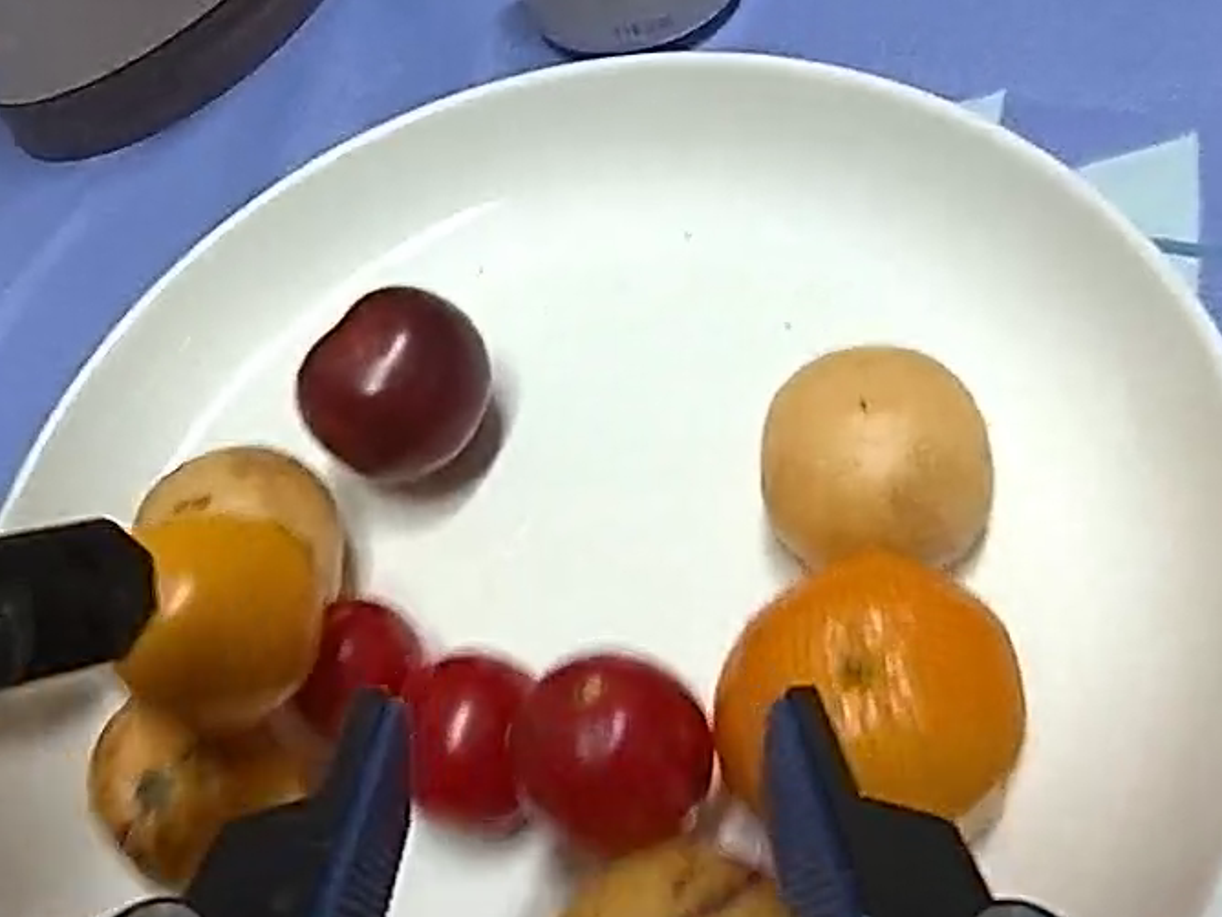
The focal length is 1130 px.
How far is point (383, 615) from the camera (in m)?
0.198
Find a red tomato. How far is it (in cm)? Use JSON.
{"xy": [615, 738], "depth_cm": 15.7}
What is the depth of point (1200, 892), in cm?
13.0
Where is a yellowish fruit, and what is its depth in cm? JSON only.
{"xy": [878, 456], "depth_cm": 18.0}
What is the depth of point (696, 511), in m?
0.220
